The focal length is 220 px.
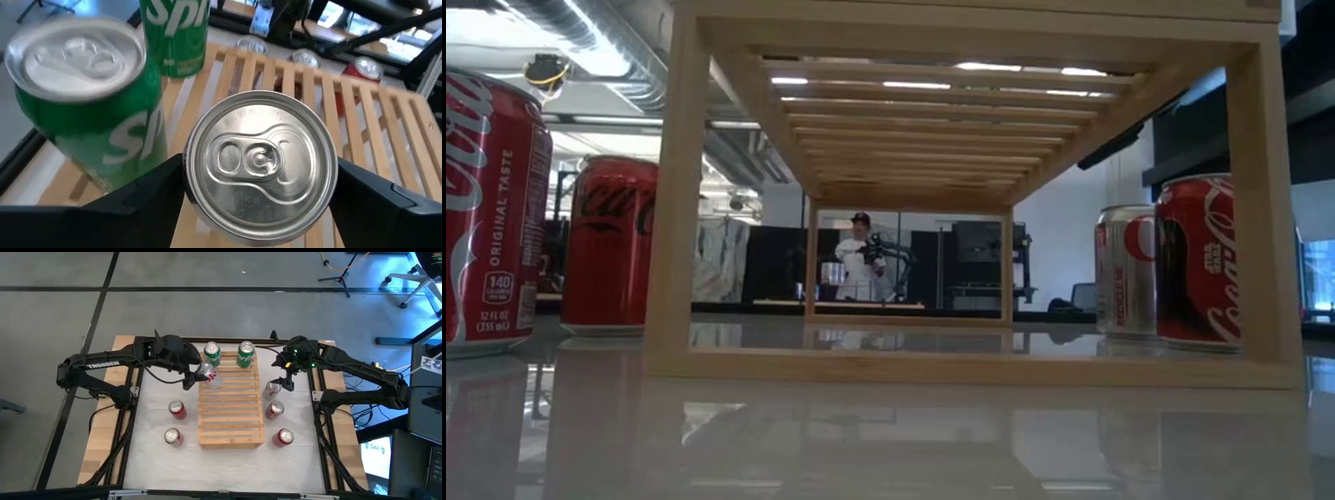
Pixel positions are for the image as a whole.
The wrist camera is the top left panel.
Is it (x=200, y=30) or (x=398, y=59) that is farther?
(x=398, y=59)

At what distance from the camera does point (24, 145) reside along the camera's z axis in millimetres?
347

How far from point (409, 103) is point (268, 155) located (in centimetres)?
34.1

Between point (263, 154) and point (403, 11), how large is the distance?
2.999ft

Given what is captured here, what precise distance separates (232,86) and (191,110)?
7.3 cm

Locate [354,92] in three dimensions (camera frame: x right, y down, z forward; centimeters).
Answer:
(18.6, -4.8, 31.6)

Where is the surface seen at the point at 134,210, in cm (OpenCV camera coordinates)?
(-2.3, 2.2, 5.8)

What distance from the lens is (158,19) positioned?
19.2 centimetres

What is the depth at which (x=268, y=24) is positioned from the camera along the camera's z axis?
609 millimetres

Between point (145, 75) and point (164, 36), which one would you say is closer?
point (145, 75)

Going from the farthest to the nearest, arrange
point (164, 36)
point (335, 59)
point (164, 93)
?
point (335, 59), point (164, 93), point (164, 36)

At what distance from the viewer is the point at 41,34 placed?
97mm

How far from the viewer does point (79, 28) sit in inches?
4.10

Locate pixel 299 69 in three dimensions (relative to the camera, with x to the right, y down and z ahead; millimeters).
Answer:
(107, -79, 313)

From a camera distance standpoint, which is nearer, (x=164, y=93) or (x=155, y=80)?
(x=155, y=80)

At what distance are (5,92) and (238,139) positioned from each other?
1856mm

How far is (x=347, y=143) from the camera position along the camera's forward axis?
0.26m

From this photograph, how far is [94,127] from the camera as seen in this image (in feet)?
0.32

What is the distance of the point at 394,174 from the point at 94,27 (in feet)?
0.99

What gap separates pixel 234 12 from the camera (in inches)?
25.45

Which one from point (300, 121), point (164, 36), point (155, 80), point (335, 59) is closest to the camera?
point (300, 121)

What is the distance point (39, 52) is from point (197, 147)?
78 millimetres

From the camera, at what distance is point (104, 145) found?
0.11m
